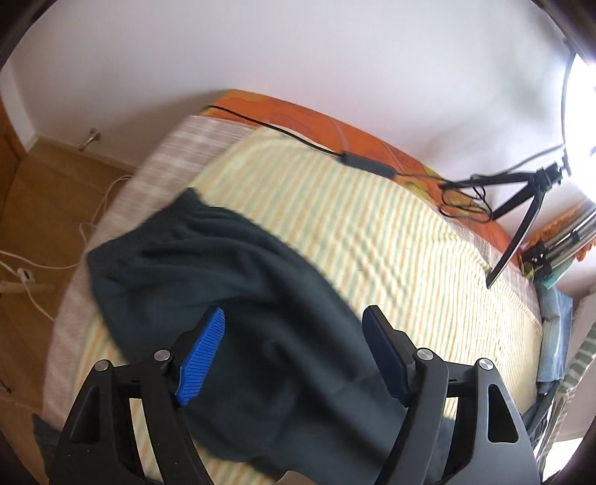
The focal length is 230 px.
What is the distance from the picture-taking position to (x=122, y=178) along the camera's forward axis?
1.684 feet

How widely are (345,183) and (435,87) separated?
0.608 feet

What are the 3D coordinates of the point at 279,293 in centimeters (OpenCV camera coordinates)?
(-1.0, 3.1, 14.4)

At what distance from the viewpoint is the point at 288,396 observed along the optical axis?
0.400ft

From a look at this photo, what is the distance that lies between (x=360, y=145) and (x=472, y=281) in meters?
0.224

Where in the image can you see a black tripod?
(531, 211)

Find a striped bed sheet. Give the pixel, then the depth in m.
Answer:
(391, 239), 0.204 m

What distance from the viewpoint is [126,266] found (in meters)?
0.126

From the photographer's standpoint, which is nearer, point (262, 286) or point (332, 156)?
point (262, 286)

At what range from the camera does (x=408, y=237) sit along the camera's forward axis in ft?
0.690

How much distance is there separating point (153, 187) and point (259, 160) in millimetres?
103

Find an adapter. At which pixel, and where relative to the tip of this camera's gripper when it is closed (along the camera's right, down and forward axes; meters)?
(358, 160), offset (0.068, -0.127, 0.100)

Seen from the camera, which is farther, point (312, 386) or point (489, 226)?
point (489, 226)

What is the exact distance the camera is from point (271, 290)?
14.5 cm

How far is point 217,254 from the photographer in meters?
0.145

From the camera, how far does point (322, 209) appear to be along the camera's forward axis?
0.648 feet

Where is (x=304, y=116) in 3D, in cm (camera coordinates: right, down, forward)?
(1.2, -17.0, 26.8)

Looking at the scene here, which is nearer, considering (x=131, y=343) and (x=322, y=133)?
(x=131, y=343)

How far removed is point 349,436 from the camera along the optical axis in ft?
0.382

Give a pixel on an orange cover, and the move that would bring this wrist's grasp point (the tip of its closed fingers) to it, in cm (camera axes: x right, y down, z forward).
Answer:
[324, 123], offset (3.9, -19.6, 14.0)

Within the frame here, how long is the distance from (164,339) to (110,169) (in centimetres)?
70.2
